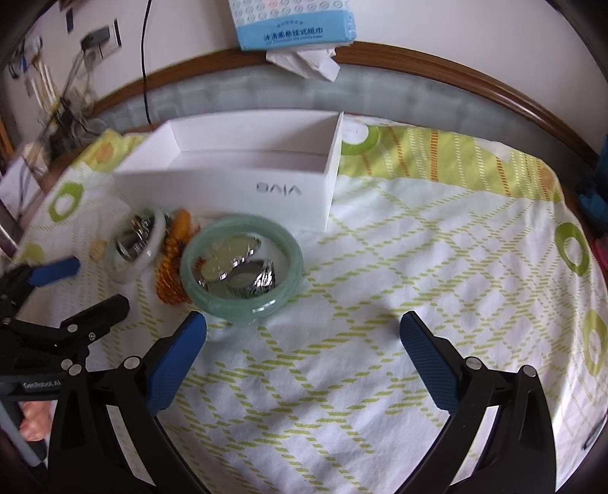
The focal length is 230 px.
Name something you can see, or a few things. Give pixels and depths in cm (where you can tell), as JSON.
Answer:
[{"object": "white box", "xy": [243, 186], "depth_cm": 13.3}, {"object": "green bangle", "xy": [242, 268]}]

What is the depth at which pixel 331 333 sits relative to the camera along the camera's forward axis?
11.3 cm

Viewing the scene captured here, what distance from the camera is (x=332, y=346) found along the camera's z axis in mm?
109

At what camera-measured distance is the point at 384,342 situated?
0.108 m

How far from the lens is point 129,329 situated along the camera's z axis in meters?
0.115

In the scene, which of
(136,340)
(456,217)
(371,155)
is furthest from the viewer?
(371,155)

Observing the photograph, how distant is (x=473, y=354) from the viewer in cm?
9.6

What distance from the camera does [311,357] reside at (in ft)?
0.349

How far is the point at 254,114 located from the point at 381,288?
17.6 cm

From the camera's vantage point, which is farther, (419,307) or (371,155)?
(371,155)

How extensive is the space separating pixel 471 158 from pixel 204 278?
25.8cm

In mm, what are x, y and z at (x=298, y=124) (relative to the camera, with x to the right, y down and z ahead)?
(-3, -109, 183)

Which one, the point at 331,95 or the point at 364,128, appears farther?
the point at 331,95

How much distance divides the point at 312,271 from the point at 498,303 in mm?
128

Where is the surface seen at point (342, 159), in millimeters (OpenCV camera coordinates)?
(37, -84, 204)

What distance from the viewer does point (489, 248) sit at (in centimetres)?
13.8

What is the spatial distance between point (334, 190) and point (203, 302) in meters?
0.126

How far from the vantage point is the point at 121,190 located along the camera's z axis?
0.159 m
